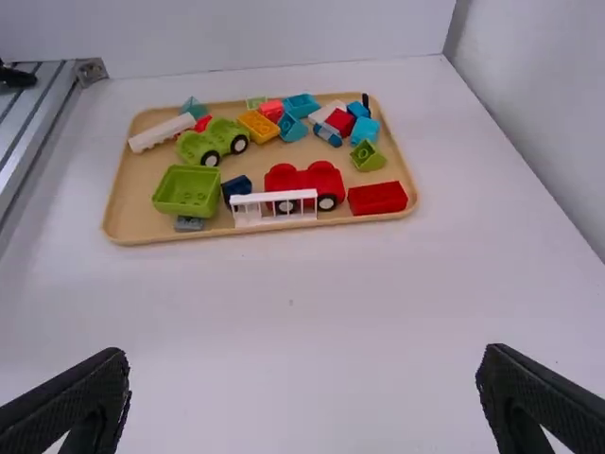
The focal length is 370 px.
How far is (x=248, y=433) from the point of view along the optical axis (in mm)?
301

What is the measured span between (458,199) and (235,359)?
32.9 centimetres

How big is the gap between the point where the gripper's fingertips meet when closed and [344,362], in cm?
25.9

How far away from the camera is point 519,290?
38.5 centimetres

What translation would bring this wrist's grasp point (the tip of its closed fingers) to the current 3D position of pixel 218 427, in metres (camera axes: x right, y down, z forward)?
(-0.071, 0.127, 0.209)

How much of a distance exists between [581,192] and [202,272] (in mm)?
467

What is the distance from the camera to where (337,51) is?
679 millimetres

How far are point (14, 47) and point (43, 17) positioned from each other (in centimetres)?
7.9

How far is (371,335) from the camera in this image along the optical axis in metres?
0.355

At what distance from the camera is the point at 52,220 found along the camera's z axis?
0.447 metres

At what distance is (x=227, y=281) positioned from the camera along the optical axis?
15.47 inches

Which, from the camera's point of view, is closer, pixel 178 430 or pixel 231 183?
pixel 178 430

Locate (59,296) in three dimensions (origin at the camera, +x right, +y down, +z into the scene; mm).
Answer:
(-254, 68, 382)

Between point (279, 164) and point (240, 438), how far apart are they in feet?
0.985

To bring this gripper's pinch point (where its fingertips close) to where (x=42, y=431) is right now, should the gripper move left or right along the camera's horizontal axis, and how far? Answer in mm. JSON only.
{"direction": "left", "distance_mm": 47}

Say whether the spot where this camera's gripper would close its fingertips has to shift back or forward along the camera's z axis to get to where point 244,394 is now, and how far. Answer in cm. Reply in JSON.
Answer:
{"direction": "forward", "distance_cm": 22.6}

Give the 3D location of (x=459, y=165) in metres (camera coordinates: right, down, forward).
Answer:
(0.215, -0.091, 0.509)

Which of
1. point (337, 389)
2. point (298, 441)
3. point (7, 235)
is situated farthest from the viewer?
point (7, 235)

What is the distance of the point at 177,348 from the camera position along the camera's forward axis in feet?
1.137

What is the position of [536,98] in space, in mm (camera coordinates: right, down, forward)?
(327, -187, 516)

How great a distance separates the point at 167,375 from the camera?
331 millimetres

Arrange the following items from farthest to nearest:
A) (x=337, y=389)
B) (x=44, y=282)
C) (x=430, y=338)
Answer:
(x=44, y=282) > (x=430, y=338) > (x=337, y=389)

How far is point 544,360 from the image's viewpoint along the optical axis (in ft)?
1.109

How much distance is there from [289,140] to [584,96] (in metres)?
0.369

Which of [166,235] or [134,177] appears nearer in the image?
[166,235]

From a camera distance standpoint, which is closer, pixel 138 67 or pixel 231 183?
pixel 231 183

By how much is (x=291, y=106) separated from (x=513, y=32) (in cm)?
35.1
